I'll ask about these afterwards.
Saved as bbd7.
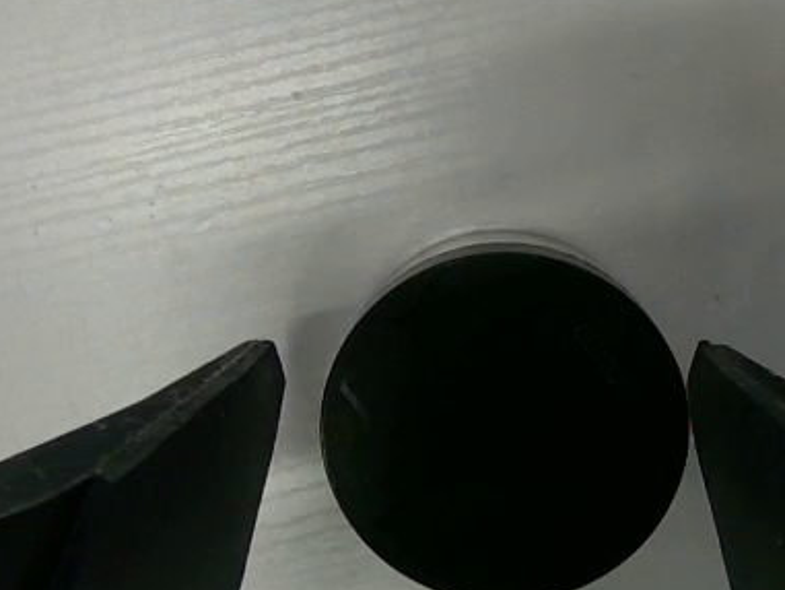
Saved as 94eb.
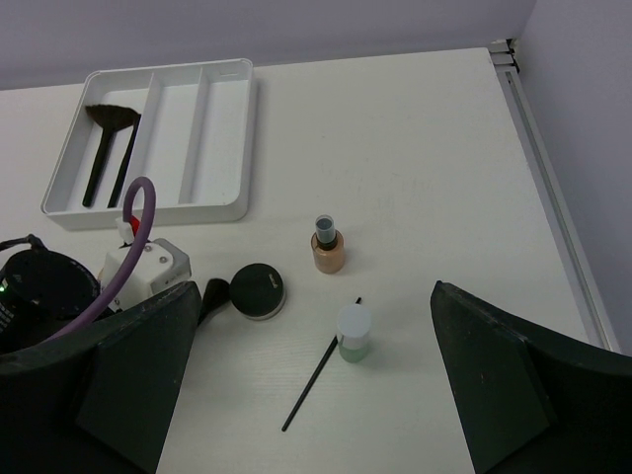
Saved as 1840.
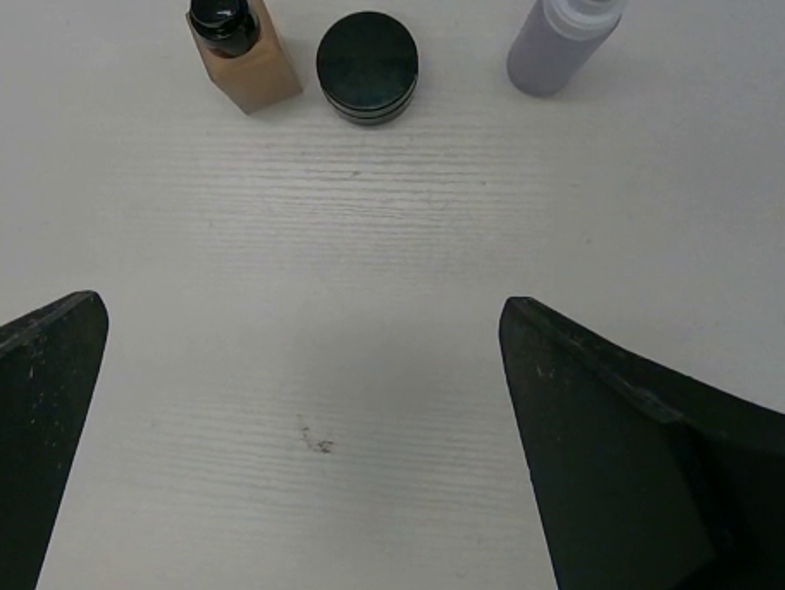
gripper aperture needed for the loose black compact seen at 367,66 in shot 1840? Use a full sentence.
The span of the loose black compact seen at 367,66 in shot 1840 from edge to edge is 1.7 inches.
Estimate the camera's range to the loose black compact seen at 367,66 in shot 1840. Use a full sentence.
Measured from the camera, the loose black compact seen at 367,66 in shot 1840 is 11.4 inches away.
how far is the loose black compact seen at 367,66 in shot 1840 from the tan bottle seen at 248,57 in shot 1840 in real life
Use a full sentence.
The Euclidean distance from the tan bottle seen at 248,57 in shot 1840 to the loose black compact seen at 367,66 in shot 1840 measures 2.2 inches.
